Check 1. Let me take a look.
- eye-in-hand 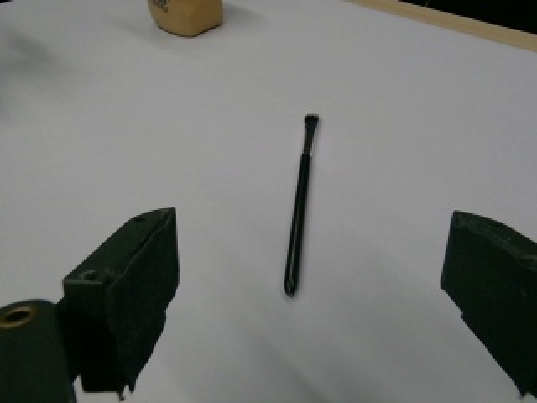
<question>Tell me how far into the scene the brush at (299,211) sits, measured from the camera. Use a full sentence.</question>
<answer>The distance from the camera to the brush at (299,211) comes out to 21 cm.</answer>
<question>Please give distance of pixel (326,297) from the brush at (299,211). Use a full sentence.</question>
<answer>The brush at (299,211) lies at a distance from pixel (326,297) of about 6 cm.</answer>
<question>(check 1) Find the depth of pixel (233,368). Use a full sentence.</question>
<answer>Pixel (233,368) lies at roughly 16 cm from the camera.</answer>
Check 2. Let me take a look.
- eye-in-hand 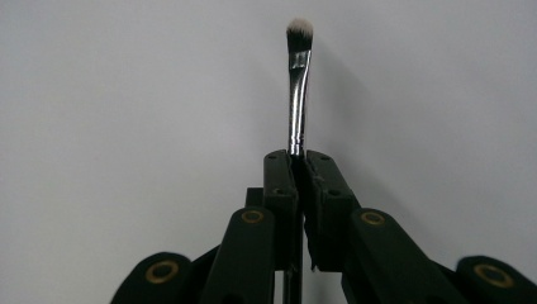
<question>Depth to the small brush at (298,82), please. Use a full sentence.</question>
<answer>By my estimate, the small brush at (298,82) is 9 cm from the camera.</answer>
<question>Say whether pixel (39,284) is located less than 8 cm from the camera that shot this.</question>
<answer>No.</answer>
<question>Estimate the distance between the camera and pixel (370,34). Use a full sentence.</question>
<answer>Pixel (370,34) sits 14 cm from the camera.</answer>
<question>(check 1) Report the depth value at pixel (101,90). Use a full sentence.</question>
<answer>From where the picture was taken, pixel (101,90) is about 33 cm away.</answer>
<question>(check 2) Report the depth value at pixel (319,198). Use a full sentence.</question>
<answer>In camera coordinates, pixel (319,198) has a depth of 7 cm.</answer>
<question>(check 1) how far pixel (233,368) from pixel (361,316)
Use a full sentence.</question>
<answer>Pixel (233,368) and pixel (361,316) are 6 cm apart.</answer>
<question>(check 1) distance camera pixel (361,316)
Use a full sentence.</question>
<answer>Pixel (361,316) appears at a camera distance of 17 cm.</answer>
